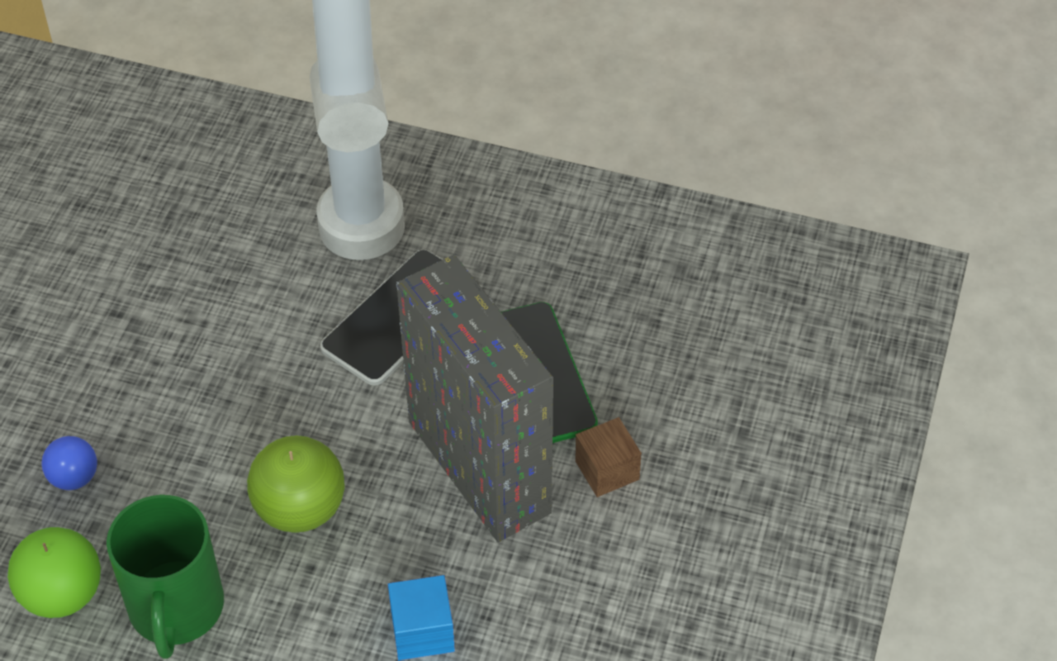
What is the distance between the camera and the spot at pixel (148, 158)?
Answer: Approximately 6.6ft
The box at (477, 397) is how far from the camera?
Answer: Approximately 5.3ft
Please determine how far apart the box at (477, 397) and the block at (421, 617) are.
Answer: Approximately 0.6ft
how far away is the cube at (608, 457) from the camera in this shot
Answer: Approximately 5.7ft
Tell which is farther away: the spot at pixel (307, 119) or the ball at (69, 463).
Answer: The spot at pixel (307, 119)
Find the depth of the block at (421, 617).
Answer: Approximately 5.4ft
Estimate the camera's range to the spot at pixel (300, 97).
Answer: Approximately 10.5ft
